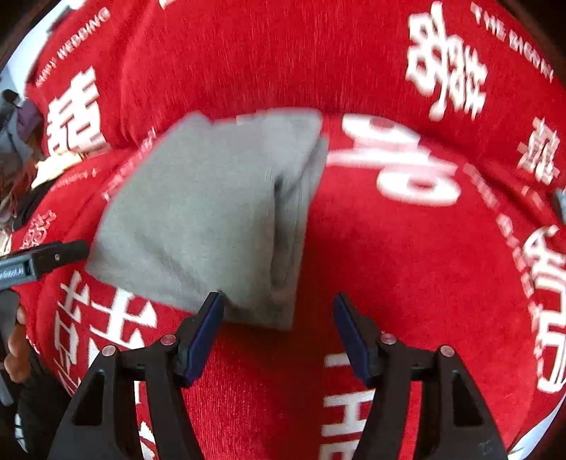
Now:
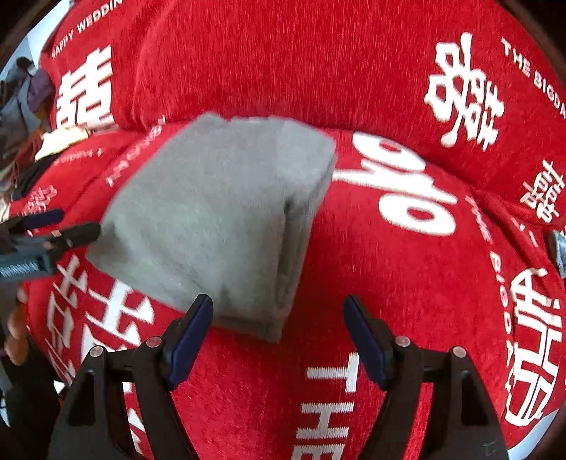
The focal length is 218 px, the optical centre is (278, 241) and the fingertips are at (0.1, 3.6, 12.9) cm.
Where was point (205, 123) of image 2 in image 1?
[192, 125]
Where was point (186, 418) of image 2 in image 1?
[199, 426]
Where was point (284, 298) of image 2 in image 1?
[286, 281]
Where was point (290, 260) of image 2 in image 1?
[288, 240]
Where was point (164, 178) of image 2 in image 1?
[156, 179]
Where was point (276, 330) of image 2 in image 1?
[286, 317]
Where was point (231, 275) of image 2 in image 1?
[228, 265]
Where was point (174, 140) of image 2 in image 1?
[163, 144]
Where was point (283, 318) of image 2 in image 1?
[291, 304]
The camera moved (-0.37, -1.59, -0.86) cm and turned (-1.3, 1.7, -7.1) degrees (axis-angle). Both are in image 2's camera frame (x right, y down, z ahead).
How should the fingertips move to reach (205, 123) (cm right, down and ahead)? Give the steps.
Match in image 1: (192, 125)
Lens distortion: too large to triangulate
Estimated depth ≈ 26.8 cm
Right of the camera ≈ -10.5 cm
Down from the camera ≈ -16.9 cm
Offset = (right, down, depth) - fingertips = (-10.5, -16.9, 26.8) - (0.1, 3.6, 12.9) = (-10.6, -20.5, 13.9) cm
Would the fingertips close on that exact spot? no
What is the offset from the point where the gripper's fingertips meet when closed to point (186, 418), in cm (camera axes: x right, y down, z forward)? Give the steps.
Match in image 1: (199, 426)
Lens distortion: noticeable, but triangulation still works here
Without the rotation = (199, 426) rotated by (1.3, -1.7, 7.1) degrees = (171, 409)
Parallax in x = 171 - 186 = -15 px
Pixels from centre = 171 - 278 = -107 px
Depth = (focal length × move right - pixels from centre × move ahead) / parallax = (218 × (-0.37) - (-107) × (-0.86)) / (-15) = (-80.66 - 92.02) / (-15) = -172.68 / (-15) = 11.5 cm
Right of the camera ≈ -7.0 cm
Down from the camera ≈ 13.6 cm
Offset = (right, down, depth) - fingertips = (-7.0, 13.6, 11.5) - (0.1, 3.6, 12.9) = (-7.1, 10.0, -1.4) cm
Would the fingertips close on that exact spot? no
